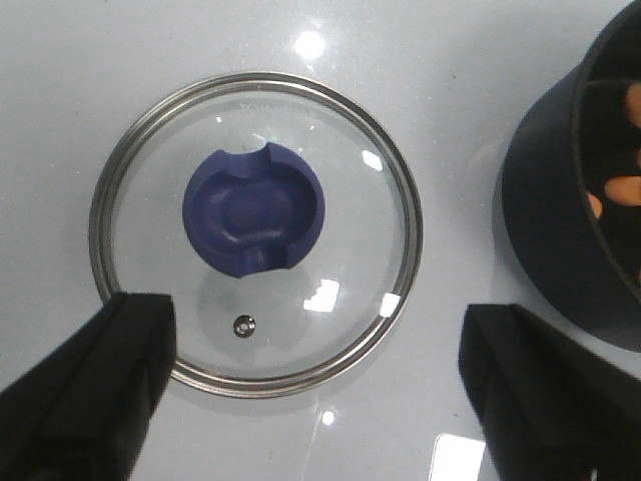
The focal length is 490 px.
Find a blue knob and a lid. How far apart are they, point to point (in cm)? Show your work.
Blue knob: pixel (252, 205), depth ≈ 22.2 cm
Lid: pixel (296, 169), depth ≈ 21.9 cm
Gap across the image ≈ 2.6 cm
Depth gap = 22.2 - 21.9 = 0.3 cm
Total distance = √(gap across the image² + depth gap²) = √(2.6² + 0.3²) = 2.6 cm
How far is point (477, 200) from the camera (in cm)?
27.8
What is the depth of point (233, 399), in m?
0.25
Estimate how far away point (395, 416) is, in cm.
25.5
